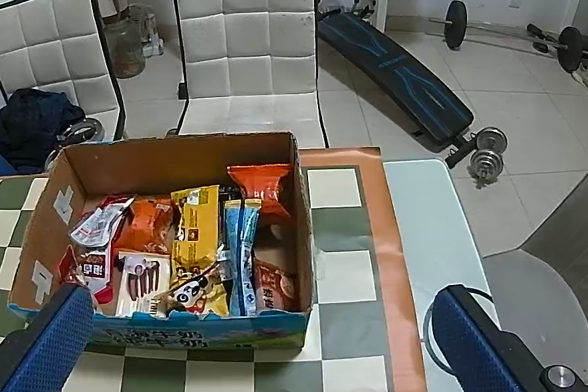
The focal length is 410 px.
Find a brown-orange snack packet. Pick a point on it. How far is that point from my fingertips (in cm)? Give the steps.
Where the fingertips would meet: pixel (263, 282), depth ≈ 12.9 cm
Brown-orange snack packet: pixel (262, 180), depth ≈ 52.5 cm
Ahead = object depth - fingertip depth = 52.5 - 12.9 = 39.6 cm
Right of the fingertips ≈ 0.1 cm
Down from the fingertips ≈ -2.2 cm
Straight-line distance = √(ahead² + right² + down²) = √(39.6² + 0.1² + (-2.2)²) = 39.7 cm
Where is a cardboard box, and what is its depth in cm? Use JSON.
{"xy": [91, 171], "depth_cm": 58.4}
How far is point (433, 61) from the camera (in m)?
2.13
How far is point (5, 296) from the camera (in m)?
0.51
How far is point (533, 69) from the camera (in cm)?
209.9
